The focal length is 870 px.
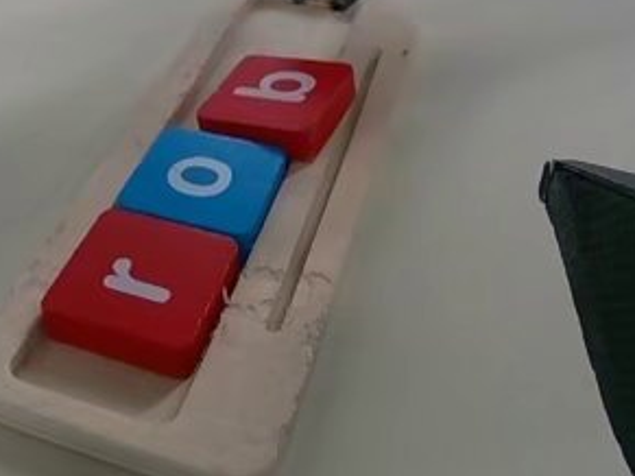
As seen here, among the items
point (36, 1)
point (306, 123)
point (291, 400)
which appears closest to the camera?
point (291, 400)

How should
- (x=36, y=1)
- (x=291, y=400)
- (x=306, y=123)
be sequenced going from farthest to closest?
1. (x=36, y=1)
2. (x=306, y=123)
3. (x=291, y=400)

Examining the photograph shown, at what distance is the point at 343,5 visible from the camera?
259 mm

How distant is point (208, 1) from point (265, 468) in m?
0.178

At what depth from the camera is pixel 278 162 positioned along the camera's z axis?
0.660 ft

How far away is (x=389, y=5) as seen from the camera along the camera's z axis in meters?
0.288

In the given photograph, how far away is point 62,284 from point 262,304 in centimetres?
4.1

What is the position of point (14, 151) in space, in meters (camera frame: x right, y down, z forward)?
(-0.079, -0.022, 0.217)

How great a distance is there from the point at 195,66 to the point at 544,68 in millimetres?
104

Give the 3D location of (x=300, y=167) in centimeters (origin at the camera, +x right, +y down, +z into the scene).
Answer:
(-0.5, -1.7, 21.1)

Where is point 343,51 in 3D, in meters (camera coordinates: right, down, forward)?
(0.007, -0.055, 0.253)

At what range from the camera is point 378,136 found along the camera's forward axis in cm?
22.6

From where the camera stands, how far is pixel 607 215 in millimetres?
95

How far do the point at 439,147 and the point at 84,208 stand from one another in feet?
0.314

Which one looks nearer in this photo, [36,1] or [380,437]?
[380,437]

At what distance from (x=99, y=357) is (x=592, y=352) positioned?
99 millimetres

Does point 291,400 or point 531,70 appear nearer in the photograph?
point 291,400

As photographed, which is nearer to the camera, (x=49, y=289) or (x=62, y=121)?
(x=49, y=289)

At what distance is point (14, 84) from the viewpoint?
239 mm

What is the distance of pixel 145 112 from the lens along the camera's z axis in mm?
224

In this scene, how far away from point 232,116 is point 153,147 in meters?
0.023

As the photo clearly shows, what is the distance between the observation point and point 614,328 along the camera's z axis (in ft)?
0.309

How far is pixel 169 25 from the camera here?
26.9 centimetres
